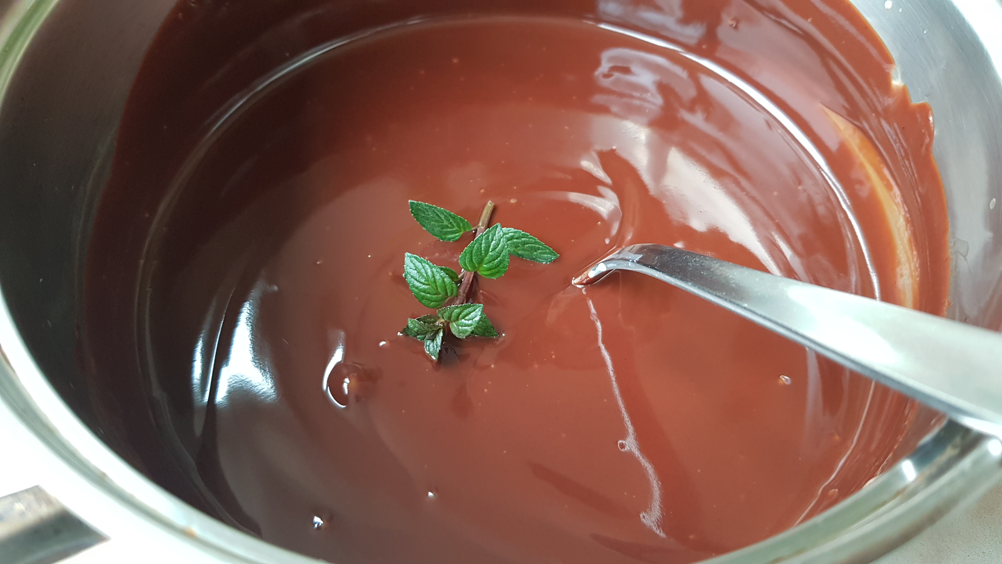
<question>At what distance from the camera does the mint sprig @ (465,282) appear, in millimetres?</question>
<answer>172mm or so.</answer>
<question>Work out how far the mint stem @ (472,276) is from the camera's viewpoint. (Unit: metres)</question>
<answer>That's 0.174m.</answer>
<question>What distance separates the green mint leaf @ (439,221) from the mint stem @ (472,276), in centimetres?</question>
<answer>My estimate is 1.6cm.</answer>
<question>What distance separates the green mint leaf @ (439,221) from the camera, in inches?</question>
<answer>About 6.9in.</answer>
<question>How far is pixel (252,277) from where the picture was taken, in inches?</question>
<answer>Around 7.1in.</answer>
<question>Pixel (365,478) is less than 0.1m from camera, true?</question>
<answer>no</answer>
